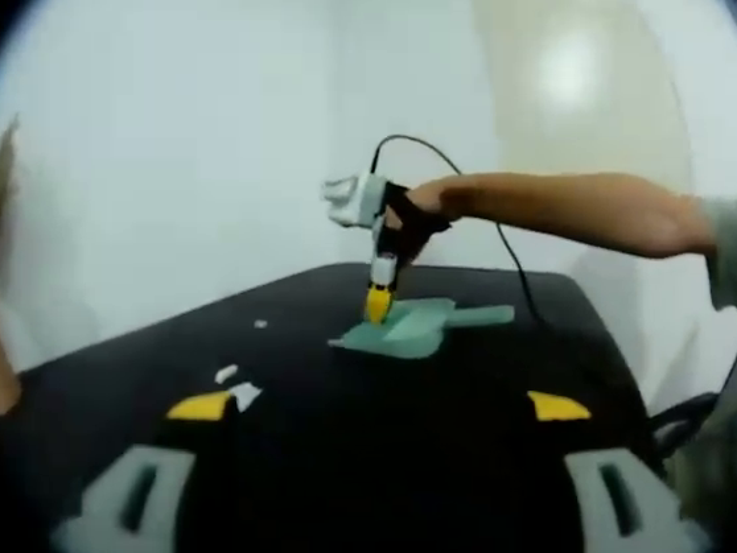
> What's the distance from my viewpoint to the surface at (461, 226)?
687 mm.
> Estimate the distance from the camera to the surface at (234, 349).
319 mm.
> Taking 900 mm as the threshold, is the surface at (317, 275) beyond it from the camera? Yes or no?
No.
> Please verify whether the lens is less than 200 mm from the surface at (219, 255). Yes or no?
No.
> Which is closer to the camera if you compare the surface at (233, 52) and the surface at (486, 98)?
The surface at (233, 52).
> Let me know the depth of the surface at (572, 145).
494 mm.
